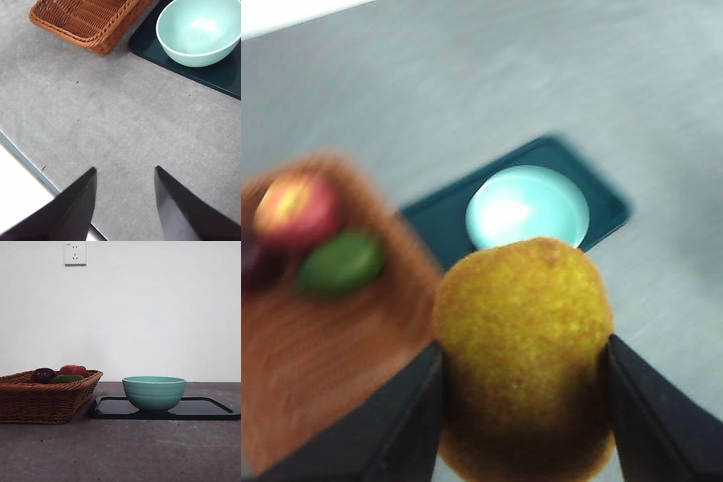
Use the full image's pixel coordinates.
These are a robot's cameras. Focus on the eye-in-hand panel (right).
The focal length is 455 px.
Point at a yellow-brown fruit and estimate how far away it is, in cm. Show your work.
Location: (525, 353)
Opposite edges: (446, 359), (599, 359)
Span in pixels = 599 - 446 = 153 px
Real span: about 3.6 cm
Depth = focal length * real span / span in pixels = 455 * 3.6 / 153 = 10.7 cm
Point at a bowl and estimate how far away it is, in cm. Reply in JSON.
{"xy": [527, 206], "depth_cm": 53.3}
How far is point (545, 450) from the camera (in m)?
0.104
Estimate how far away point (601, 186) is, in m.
0.582
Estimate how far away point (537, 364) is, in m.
0.102
